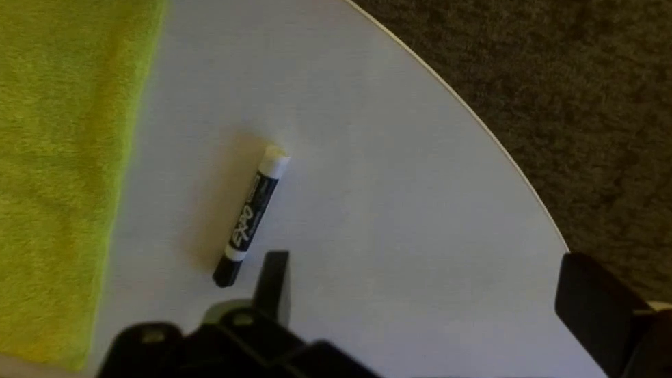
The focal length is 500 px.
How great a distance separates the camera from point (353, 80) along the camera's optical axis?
356 millimetres

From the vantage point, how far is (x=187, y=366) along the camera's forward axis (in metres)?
0.107

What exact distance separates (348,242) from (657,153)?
88.9cm

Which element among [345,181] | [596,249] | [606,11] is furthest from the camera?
[596,249]

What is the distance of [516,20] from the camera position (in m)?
0.918

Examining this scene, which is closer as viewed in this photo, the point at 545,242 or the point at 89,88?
the point at 89,88

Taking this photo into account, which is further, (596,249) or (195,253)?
(596,249)

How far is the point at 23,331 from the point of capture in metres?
0.417

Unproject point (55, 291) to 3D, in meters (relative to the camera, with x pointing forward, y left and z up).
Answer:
(0.405, 0.228, -0.084)

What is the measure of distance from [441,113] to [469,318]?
0.193 m

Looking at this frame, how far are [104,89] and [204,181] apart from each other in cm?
9.2

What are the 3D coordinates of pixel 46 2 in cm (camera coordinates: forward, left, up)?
(32.1, 18.5, 11.9)

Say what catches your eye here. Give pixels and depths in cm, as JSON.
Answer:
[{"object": "yellow fabric", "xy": [15, 156], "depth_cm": 35.8}, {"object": "black marker", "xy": [250, 212], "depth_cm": 37.5}, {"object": "bench", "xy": [383, 176], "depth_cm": 38.7}]

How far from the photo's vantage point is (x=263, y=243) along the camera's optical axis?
403 millimetres

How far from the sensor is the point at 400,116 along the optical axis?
36.9 cm

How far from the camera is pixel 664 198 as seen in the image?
1058 millimetres

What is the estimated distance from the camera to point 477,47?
0.933 m

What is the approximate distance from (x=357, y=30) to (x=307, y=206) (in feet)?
0.447
